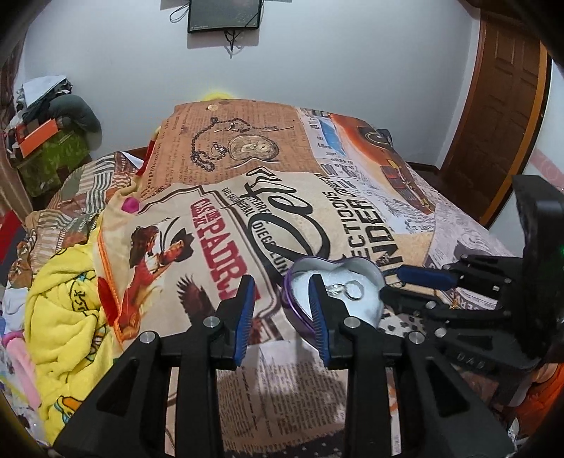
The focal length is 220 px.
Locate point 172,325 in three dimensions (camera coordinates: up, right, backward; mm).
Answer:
(-100, -112, -184)

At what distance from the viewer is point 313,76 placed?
1.124 meters

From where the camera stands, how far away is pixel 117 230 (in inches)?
12.46

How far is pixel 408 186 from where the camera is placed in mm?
511

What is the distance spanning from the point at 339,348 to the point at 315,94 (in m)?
1.479

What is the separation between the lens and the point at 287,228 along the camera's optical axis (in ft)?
0.833

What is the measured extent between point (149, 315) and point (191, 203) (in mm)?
222

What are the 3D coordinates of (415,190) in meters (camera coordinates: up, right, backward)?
(0.099, 0.356, -0.500)

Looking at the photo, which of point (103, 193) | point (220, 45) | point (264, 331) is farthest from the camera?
point (220, 45)

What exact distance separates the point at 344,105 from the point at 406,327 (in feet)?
4.901

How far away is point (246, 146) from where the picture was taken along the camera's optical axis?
52.7 centimetres

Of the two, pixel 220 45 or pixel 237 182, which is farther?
pixel 220 45

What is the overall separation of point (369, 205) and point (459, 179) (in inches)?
78.58

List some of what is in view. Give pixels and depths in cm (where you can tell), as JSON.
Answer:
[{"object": "yellow towel", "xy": [66, 299]}, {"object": "printed newspaper-style blanket", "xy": [317, 211], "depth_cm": 28.1}, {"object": "wooden door", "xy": [500, 116]}]

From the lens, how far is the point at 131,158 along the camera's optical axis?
2.162 ft

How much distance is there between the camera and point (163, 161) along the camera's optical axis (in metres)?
0.409

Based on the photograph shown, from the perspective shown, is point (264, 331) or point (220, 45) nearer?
point (264, 331)

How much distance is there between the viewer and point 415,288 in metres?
0.213
